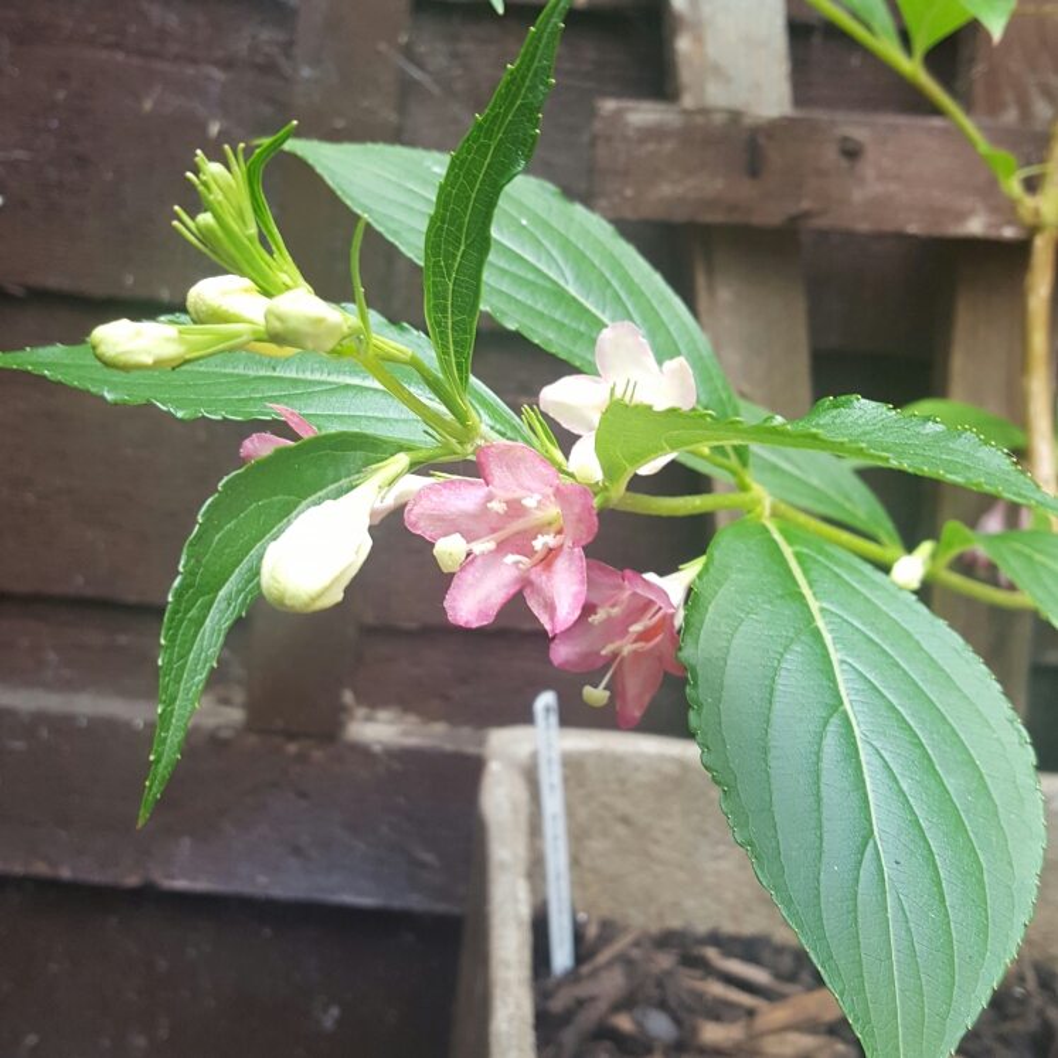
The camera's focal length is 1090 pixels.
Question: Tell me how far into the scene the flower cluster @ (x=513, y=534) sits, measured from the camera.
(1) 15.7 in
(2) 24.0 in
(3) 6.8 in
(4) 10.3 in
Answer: (3)

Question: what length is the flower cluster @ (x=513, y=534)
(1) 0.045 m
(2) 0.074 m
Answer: (2)

